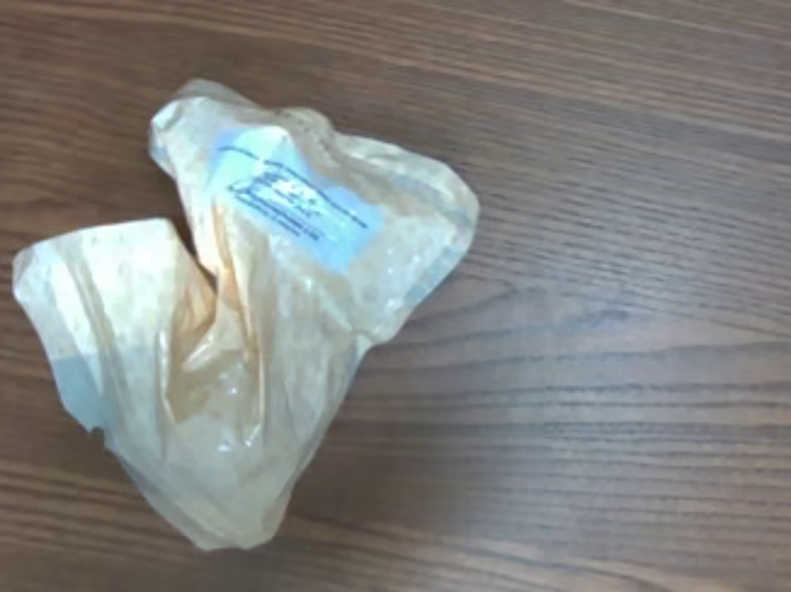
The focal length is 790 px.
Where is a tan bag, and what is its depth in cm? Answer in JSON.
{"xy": [205, 350], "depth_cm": 30.2}
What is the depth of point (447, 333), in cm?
37.0
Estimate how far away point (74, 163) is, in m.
0.35
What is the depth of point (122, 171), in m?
0.36
